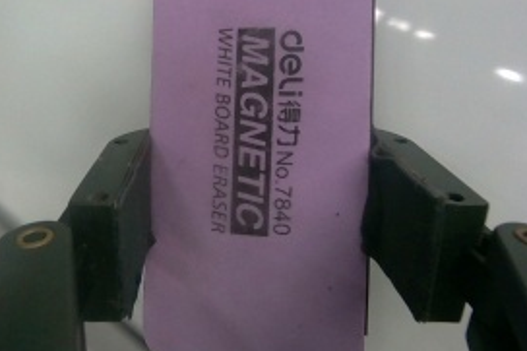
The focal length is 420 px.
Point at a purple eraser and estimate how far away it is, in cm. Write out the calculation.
Pixel: (256, 276)
Endpoints: (151, 134), (368, 140)
Size in pixels = sqrt((368 - 151)^2 + (140 - 134)^2) = 217 px
Real size: about 4.5 cm
Distance from the camera = focal length * real size / size in pixels = 420 * 4.5 / 217 = 8.7 cm
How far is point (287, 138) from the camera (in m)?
0.085
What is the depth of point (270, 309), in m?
0.091
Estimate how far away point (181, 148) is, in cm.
8.8
